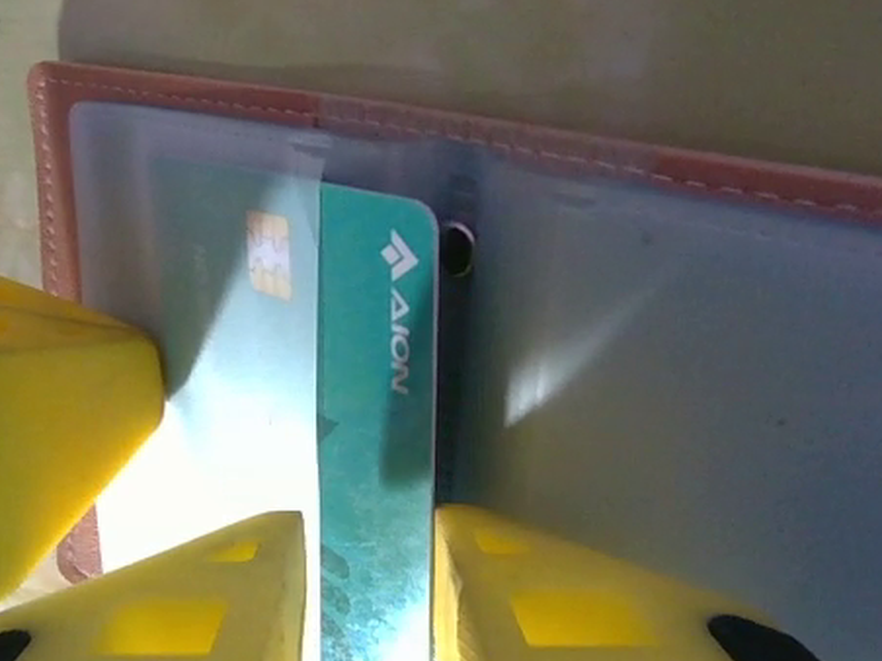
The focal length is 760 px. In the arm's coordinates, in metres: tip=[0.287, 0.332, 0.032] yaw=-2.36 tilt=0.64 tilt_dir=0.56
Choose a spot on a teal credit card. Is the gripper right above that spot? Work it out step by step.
Teal credit card: pixel (377, 422)
Where the gripper would land: (388, 523)
Offset right in the picture ≈ -0.001 m
Offset up in the picture ≈ 0.014 m
Picture right, in the arm's axes = (cos(yaw), sin(yaw)) = (cos(-2.36), sin(-2.36)) = (-0.710, -0.704)
Picture up, in the arm's axes = (-sin(yaw), cos(yaw)) = (0.704, -0.710)
Move = offset right * picture right + offset up * picture up = -0.001 * (-0.710, -0.704) + 0.014 * (0.704, -0.710) = (0.011, -0.009) m
Target = tip + move = (0.287, 0.332) + (0.011, -0.009) = (0.298, 0.323) m
Distance to move = sqrt(0.011^2 + (-0.009)^2) = 0.014 m
Lined up (within 0.02 m)? 0.014 < 0.02, so yes
